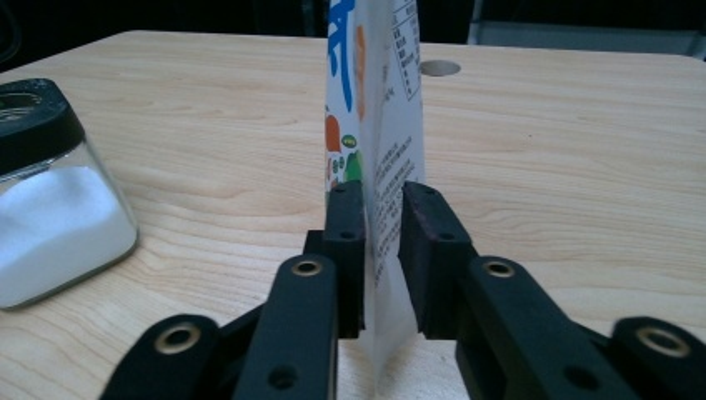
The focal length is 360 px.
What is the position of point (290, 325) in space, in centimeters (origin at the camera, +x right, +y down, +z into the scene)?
(-1.0, 2.0, 5.6)

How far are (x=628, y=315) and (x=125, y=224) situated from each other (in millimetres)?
240

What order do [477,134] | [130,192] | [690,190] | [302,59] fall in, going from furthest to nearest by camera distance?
[302,59] > [477,134] > [130,192] > [690,190]

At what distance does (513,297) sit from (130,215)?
7.81 inches

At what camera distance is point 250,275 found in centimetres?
18.0

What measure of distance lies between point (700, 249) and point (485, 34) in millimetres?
1491

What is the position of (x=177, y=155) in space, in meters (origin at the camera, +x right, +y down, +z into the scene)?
(-0.135, -0.034, 0.277)

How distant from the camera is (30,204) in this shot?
0.510ft

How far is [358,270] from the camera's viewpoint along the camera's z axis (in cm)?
7.6

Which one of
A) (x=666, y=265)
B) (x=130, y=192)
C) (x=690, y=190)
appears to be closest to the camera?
(x=666, y=265)

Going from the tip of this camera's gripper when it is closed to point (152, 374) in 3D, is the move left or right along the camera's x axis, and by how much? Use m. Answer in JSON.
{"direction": "left", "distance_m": 0.037}

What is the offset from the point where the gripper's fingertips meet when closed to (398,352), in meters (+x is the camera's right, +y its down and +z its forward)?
(0.010, 0.054, 0.032)

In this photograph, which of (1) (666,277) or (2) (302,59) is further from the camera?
(2) (302,59)

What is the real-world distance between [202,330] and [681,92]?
1.327 ft

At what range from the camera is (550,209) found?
8.01 inches

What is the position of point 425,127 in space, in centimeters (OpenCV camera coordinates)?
(5.7, -5.7, 28.5)

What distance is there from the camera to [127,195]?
242 millimetres

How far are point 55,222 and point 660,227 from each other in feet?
0.974

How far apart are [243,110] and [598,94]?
31.4 cm

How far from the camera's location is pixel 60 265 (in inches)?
6.74

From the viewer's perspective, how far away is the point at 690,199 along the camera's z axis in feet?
0.663

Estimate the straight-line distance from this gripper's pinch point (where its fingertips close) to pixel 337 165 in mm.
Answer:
22

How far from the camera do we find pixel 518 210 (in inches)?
8.05

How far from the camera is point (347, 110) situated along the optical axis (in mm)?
101

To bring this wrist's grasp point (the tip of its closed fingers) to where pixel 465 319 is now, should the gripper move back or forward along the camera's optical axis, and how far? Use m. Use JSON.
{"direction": "back", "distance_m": 0.039}

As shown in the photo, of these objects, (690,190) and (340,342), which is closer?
(340,342)

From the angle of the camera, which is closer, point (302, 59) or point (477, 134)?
point (477, 134)
